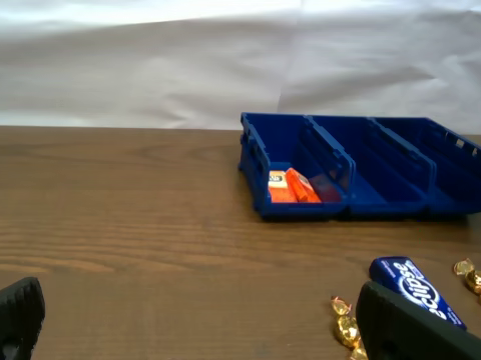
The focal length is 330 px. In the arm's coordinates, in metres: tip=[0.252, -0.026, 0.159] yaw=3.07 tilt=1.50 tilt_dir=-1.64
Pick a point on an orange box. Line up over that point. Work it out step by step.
Orange box: at (282, 194)
Where the gripper would land: below the image
Offset right in the image ≈ 0.098 m
Offset up in the image ≈ 0.275 m
Image right, in the arm's axes = (cos(yaw), sin(yaw)) = (cos(3.07), sin(3.07)) = (-0.997, 0.072)
Image up, in the arm's axes = (-sin(yaw), cos(yaw)) = (-0.072, -0.997)
Move = offset right × image right + offset up × image up = 0.098 × (-0.997, 0.072) + 0.275 × (-0.072, -0.997) = (-0.118, -0.267) m
Goal = tip + move = (0.252, -0.026) + (-0.118, -0.267) = (0.134, -0.293) m
Distance to move = √((-0.118)² + (-0.267)²) = 0.292 m
Lined up to begin with (within 0.02 m)? 0.292 ≥ 0.02, so no
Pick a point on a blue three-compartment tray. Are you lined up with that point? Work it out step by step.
Blue three-compartment tray: at (384, 165)
Where the gripper would land: below the image
Offset right in the image ≈ 0.249 m
Offset up in the image ≈ 0.348 m
Image right, in the arm's axes = (cos(yaw), sin(yaw)) = (cos(3.07), sin(3.07)) = (-0.997, 0.072)
Image up, in the arm's axes = (-sin(yaw), cos(yaw)) = (-0.072, -0.997)
Move = offset right × image right + offset up × image up = 0.249 × (-0.997, 0.072) + 0.348 × (-0.072, -0.997) = (-0.273, -0.329) m
Goal = tip + move = (0.252, -0.026) + (-0.273, -0.329) = (-0.021, -0.355) m
Distance to move = √((-0.273)² + (-0.329)²) = 0.428 m
Lined up (within 0.02 m)? 0.428 ≥ 0.02, so no
